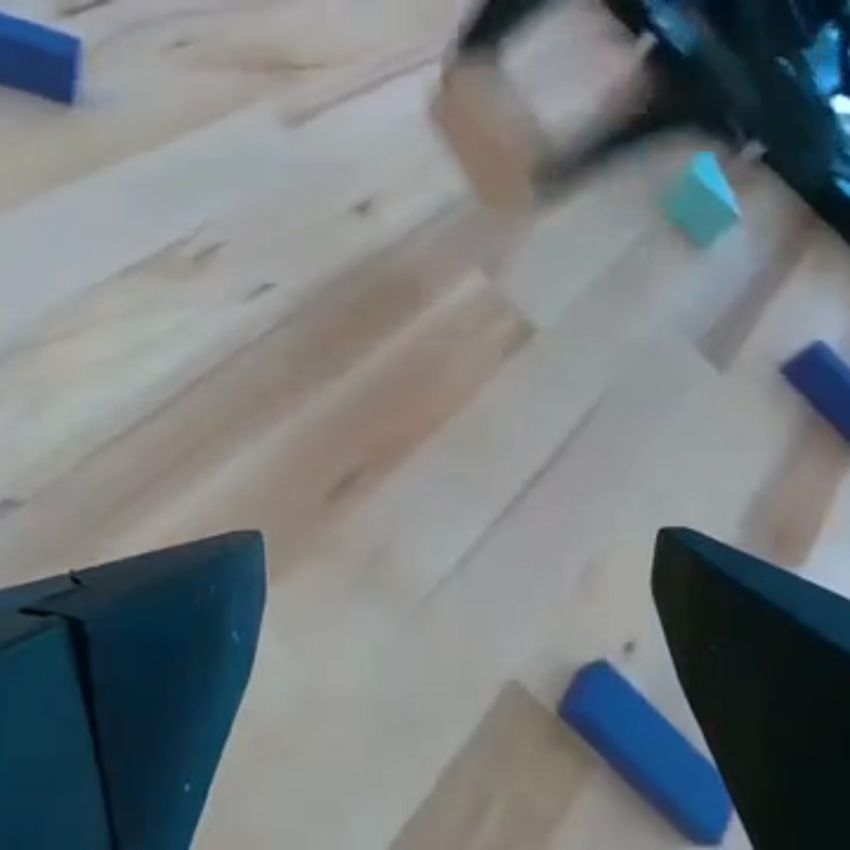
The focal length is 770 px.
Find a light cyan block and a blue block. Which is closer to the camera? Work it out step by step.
Light cyan block: at (700, 199), depth ≈ 46.2 cm
Blue block: at (610, 716), depth ≈ 28.7 cm
Depths: 28.7 < 46.2
Answer: blue block
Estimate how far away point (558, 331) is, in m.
0.387
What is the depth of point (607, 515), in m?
0.348
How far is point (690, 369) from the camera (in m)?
0.416
